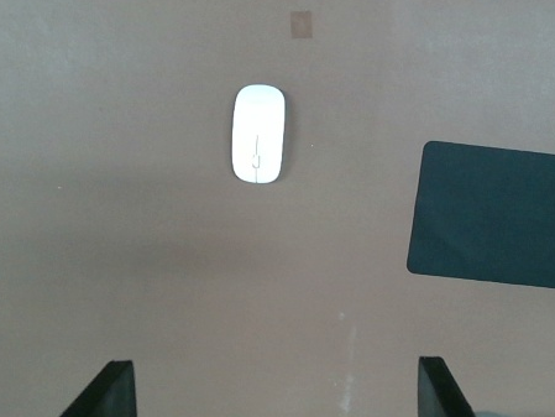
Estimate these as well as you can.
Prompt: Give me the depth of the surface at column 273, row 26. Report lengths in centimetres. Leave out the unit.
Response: 53.2

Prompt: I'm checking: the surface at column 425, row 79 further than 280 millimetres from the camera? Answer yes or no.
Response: Yes

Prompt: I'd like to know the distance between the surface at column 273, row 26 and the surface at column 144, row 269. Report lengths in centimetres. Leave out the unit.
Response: 32.9

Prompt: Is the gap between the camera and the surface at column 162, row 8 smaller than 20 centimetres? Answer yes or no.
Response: No

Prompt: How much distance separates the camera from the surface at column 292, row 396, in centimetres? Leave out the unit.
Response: 62.6

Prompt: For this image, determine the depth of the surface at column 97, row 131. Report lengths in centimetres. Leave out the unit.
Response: 57.3

